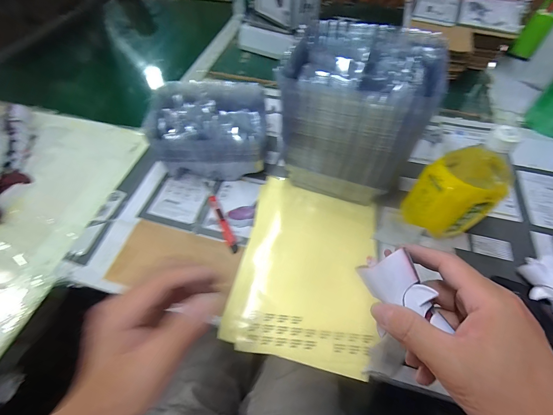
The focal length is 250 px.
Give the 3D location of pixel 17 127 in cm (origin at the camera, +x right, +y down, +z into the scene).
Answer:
(-55.4, -17.2, 54.5)

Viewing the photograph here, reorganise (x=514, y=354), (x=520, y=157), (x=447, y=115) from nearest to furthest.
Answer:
1. (x=514, y=354)
2. (x=520, y=157)
3. (x=447, y=115)

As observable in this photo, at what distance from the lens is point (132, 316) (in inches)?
7.60

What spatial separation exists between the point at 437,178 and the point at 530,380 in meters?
0.25

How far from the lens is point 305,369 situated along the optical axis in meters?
0.50

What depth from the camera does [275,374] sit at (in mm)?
506

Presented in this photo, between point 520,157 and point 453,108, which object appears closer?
point 520,157

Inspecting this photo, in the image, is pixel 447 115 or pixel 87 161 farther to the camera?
pixel 447 115

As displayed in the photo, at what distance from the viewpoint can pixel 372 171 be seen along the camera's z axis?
1.290 ft

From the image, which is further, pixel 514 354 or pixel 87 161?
pixel 87 161

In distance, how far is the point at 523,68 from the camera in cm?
68.9

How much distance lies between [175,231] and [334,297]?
297 millimetres

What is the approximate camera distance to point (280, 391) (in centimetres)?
48.3

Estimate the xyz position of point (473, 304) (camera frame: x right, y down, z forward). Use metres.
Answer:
(0.141, 0.069, 0.181)

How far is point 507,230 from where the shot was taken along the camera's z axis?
0.45m

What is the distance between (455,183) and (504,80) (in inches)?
26.20

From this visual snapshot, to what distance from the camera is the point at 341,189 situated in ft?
1.49

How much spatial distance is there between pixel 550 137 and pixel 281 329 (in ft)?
2.37

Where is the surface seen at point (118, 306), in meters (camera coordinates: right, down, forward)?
(-0.120, 0.075, 0.193)

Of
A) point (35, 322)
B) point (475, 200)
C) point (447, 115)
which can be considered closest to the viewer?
point (475, 200)

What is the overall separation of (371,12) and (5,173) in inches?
46.94

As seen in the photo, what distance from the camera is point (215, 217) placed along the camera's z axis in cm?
46.4
